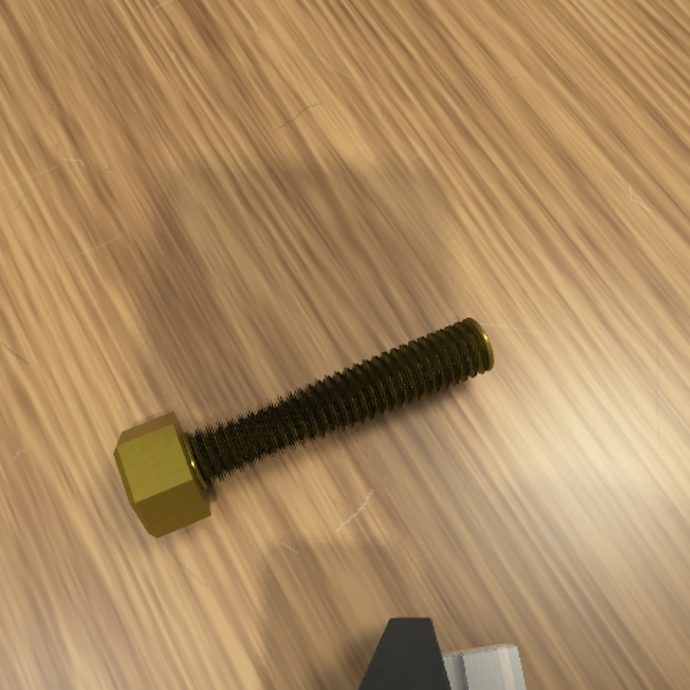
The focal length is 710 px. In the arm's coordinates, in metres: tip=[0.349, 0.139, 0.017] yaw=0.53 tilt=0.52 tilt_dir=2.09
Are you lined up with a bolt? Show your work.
Bolt: pixel (189, 463)
Going straight down, the gripper lands at: (602, 629)
Offset right in the picture ≈ -0.064 m
Offset up in the picture ≈ 0.023 m
Picture right, in the arm's axes = (cos(yaw), sin(yaw)) = (cos(0.53), sin(0.53)) = (0.863, 0.506)
Picture up, in the arm's axes = (-sin(yaw), cos(yaw)) = (-0.506, 0.863)
Move = offset right × picture right + offset up × picture up = -0.064 × (0.863, 0.506) + 0.023 × (-0.506, 0.863) = (-0.067, -0.013) m
Target = tip + move = (0.349, 0.139) + (-0.067, -0.013) = (0.282, 0.126) m
Distance to move = √((-0.067)² + (-0.013)²) = 0.068 m
Lined up (within 0.02 m)? 0.068 ≥ 0.02, so no
